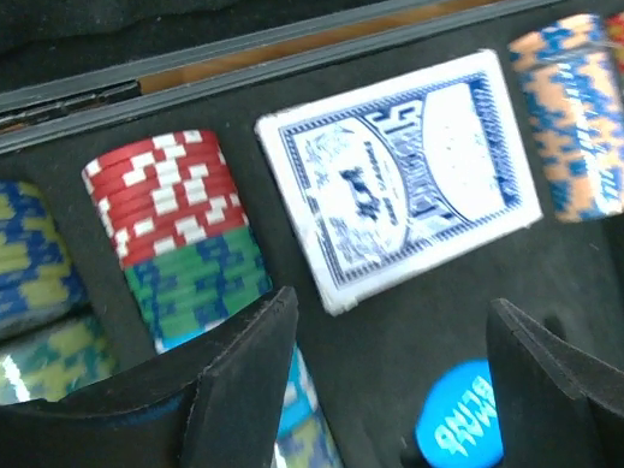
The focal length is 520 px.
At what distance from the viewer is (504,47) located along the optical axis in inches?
7.50

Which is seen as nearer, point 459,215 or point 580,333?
point 459,215

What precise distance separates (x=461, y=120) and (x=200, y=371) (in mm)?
131

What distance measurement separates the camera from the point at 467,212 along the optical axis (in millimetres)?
181

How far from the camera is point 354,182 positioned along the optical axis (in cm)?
17.1

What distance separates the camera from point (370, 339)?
182 millimetres

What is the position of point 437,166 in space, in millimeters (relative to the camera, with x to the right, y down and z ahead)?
(44, -24, 178)

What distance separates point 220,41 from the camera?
6.41 inches

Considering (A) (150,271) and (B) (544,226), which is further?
(B) (544,226)

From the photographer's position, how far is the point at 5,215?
0.149 m

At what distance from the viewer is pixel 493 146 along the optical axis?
183 millimetres

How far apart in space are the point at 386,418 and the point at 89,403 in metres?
0.146

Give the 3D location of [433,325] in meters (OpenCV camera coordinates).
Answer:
(0.045, 0.034, 0.187)

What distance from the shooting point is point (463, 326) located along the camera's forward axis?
190 mm

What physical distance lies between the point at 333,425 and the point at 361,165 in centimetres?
9.0

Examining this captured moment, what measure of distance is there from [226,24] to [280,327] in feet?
0.323

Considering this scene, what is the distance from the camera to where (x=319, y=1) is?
176 mm

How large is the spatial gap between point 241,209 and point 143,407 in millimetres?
102

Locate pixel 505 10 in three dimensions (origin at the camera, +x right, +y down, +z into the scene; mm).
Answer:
(73, -85, 189)

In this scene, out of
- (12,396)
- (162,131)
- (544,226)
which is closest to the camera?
(12,396)

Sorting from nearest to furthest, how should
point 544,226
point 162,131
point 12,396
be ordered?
1. point 12,396
2. point 162,131
3. point 544,226

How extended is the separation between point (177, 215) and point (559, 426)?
113 millimetres

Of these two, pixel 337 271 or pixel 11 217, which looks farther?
pixel 337 271
